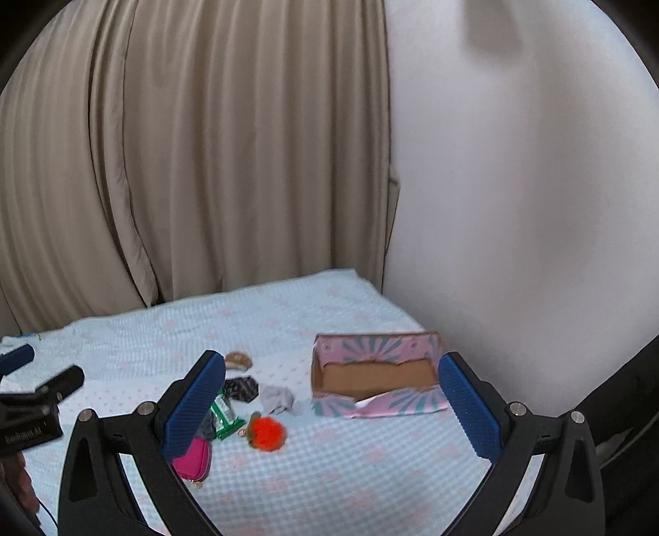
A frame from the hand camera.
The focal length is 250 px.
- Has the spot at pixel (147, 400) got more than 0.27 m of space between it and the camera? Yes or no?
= yes
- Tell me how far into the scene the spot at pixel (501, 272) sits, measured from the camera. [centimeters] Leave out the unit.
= 59.2
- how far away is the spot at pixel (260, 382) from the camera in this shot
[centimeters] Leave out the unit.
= 59.7
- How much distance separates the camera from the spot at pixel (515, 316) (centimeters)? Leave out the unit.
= 56.1
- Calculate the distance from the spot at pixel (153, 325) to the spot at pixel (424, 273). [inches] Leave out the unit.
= 39.4
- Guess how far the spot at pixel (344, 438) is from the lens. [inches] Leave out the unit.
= 18.4
